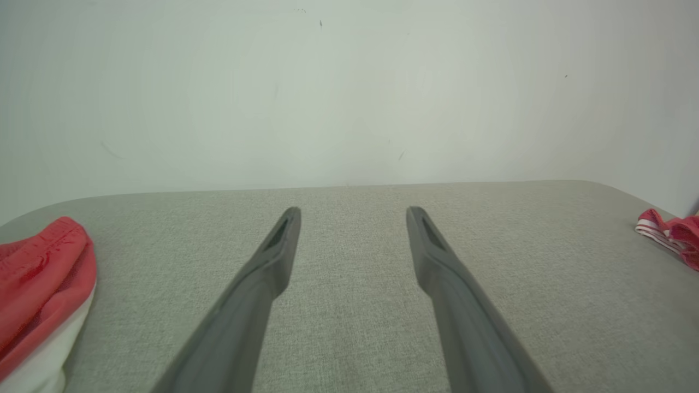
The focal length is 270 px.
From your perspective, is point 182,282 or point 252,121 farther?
point 252,121

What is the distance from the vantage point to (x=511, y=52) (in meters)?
0.522

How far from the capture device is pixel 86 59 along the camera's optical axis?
0.405m

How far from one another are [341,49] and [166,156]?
0.370 meters

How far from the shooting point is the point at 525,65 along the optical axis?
539mm

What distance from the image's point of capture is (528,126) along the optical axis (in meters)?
0.601

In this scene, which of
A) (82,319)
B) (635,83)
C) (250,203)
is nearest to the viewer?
(82,319)

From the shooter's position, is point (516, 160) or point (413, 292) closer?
point (413, 292)

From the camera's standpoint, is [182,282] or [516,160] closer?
[182,282]

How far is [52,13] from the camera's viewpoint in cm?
37.1

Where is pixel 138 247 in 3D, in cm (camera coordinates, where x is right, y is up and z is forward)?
(-20.0, -5.8, 25.4)

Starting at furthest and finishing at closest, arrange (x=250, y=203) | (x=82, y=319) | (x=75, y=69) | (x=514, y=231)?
(x=75, y=69) → (x=250, y=203) → (x=514, y=231) → (x=82, y=319)

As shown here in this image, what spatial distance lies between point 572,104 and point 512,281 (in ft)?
1.946

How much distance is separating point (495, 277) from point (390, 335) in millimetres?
116

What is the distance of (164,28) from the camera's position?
40.8cm

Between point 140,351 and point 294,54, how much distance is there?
0.443 metres

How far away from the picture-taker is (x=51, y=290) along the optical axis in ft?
0.591

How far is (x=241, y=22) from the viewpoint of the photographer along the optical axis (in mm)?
423

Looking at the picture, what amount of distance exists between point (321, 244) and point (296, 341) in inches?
3.96

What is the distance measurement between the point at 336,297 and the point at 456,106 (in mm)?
486

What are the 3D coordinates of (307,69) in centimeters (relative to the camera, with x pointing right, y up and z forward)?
(-6.7, 20.8, 46.9)

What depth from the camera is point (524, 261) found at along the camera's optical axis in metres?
0.257

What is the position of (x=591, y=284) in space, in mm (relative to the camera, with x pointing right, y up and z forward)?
(224, -88, 233)
